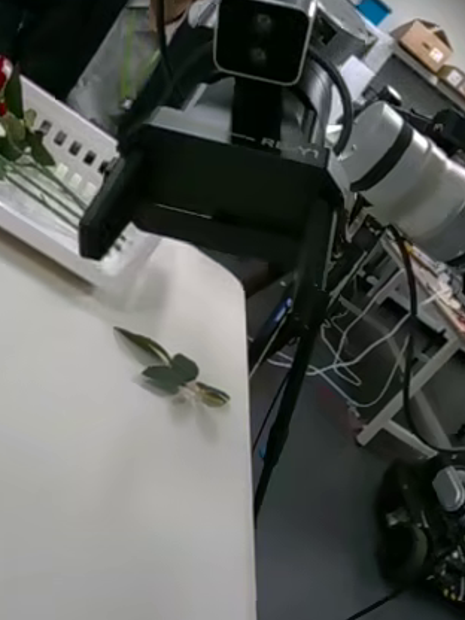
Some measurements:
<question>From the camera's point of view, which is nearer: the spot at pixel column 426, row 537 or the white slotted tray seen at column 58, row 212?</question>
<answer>the white slotted tray seen at column 58, row 212</answer>
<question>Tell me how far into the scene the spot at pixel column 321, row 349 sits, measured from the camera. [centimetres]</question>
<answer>roughly 353.5 centimetres</answer>
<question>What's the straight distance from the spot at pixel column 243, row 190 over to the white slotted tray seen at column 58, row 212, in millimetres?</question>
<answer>roughly 545 millimetres</answer>
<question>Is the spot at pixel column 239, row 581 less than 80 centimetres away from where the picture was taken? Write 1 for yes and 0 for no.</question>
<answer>1</answer>
